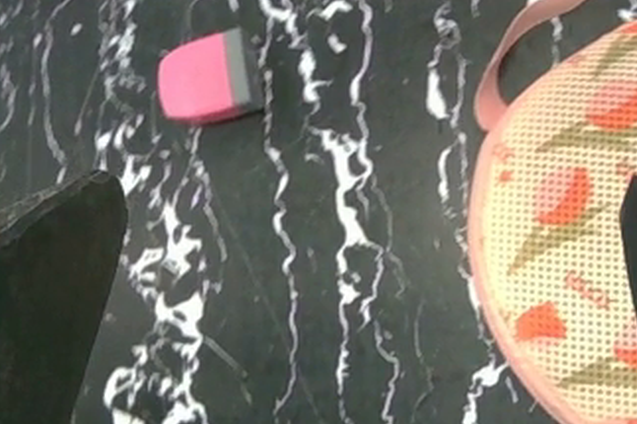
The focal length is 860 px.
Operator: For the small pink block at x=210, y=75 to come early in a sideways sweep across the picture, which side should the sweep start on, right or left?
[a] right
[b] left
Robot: [b]
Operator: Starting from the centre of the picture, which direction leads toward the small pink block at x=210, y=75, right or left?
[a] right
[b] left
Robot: [b]
